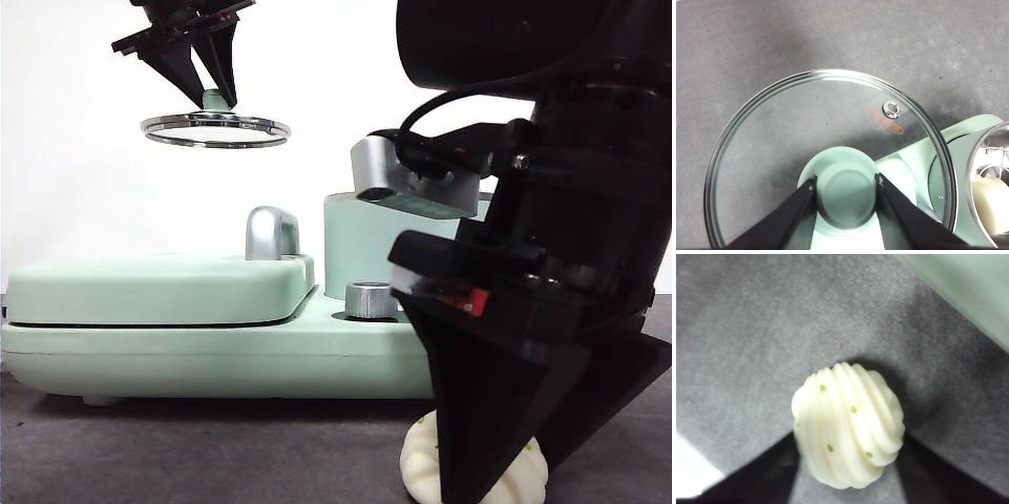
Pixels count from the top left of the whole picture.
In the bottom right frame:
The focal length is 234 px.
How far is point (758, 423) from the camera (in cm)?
13.2
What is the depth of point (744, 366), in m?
0.129
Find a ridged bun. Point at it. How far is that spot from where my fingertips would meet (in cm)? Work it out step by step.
Where the fingertips would meet: pixel (848, 434), depth ≈ 12.3 cm
Ridged bun: pixel (848, 409), depth ≈ 9.2 cm
Ahead = object depth − fingertip depth = 9.2 − 12.3 = -3.1 cm
Right of the fingertips ≈ 0.0 cm
Down from the fingertips ≈ -1.7 cm
Total distance = √(ahead² + right² + down²) = √((-3.1)² + 0.0² + (-1.7)²) = 3.5 cm
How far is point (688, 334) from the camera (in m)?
0.131
